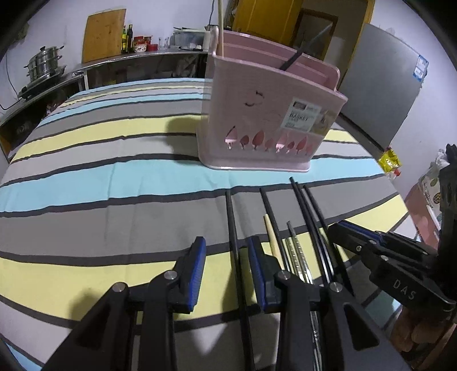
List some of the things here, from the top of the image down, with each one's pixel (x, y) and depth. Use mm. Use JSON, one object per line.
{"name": "pink plastic basket", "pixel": [257, 114], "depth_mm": 144}
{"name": "black chopstick", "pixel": [268, 209], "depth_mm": 158}
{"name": "wooden chopstick", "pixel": [274, 245], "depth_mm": 136}
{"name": "black chopstick", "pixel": [334, 252], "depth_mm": 142}
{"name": "black chopstick", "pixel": [326, 268], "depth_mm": 130}

